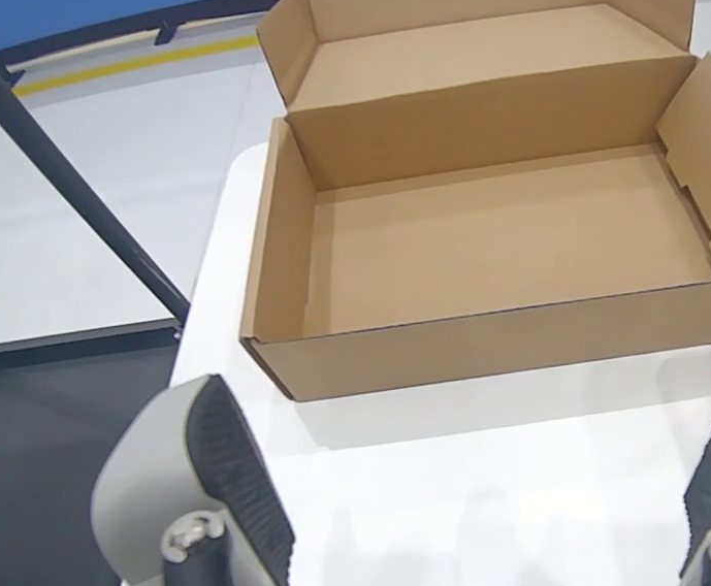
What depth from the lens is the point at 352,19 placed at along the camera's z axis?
55.1cm

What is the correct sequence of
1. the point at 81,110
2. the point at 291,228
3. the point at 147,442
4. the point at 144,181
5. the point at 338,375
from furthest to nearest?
the point at 81,110 > the point at 144,181 > the point at 291,228 > the point at 338,375 > the point at 147,442

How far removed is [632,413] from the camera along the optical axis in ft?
0.846

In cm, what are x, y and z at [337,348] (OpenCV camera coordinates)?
(-0.9, 2.9, 27.0)

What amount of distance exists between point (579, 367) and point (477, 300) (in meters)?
0.082

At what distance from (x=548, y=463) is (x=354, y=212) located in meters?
0.248

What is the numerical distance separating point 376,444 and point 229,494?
0.651 ft

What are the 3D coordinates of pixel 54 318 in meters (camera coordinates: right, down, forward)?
(-0.686, 0.062, 1.240)

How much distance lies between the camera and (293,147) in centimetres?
39.8

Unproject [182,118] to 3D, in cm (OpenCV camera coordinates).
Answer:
(-51.1, -51.2, 169.0)

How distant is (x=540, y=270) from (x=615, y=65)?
0.161 m

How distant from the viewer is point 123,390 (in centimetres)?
71.9

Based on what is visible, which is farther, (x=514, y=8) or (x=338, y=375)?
(x=514, y=8)

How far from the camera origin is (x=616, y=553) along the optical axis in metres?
0.212

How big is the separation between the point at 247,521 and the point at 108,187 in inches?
63.42

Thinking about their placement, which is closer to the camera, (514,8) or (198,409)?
(198,409)

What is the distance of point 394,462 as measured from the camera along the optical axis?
0.275 meters

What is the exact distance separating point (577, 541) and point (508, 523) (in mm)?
37

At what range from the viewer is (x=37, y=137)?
46.9cm

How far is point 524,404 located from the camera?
278mm

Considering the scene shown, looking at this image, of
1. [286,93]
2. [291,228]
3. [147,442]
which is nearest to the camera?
[147,442]

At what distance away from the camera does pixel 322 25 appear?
21.84 inches
